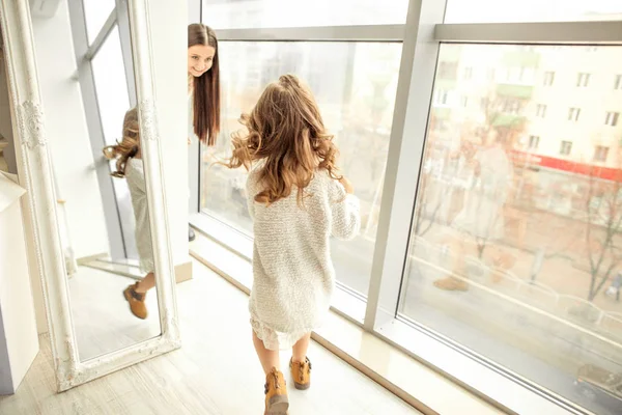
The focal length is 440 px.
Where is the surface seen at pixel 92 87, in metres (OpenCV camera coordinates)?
(-0.78, -0.43, 1.56)

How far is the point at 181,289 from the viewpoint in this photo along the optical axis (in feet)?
7.47

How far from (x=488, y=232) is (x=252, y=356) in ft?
3.57

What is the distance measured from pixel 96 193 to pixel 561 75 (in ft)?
5.46

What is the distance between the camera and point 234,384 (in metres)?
1.68

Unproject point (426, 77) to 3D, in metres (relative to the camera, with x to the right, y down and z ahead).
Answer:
(0.43, -0.48, 1.63)

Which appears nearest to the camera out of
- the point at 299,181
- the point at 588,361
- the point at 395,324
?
the point at 299,181

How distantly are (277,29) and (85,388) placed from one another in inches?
69.6

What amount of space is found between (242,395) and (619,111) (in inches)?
62.3

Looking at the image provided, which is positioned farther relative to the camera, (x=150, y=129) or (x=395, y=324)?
(x=395, y=324)

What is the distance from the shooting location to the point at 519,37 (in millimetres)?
1372

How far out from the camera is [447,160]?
1779 mm

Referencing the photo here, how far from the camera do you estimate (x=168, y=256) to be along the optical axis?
1.80 metres

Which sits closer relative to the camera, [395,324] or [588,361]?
[588,361]

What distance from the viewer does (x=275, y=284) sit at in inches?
55.8

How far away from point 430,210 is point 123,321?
4.38 ft

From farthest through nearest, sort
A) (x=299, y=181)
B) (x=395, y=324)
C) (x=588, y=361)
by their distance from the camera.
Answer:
(x=395, y=324)
(x=588, y=361)
(x=299, y=181)

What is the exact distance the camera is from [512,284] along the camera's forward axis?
168cm

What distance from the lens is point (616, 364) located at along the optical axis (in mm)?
1482

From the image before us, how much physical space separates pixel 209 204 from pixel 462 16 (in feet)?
7.01

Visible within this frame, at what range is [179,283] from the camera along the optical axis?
2.33 meters

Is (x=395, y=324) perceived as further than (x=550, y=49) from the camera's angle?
Yes

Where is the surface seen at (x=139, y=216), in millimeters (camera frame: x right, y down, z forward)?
(-670, 34, 1710)
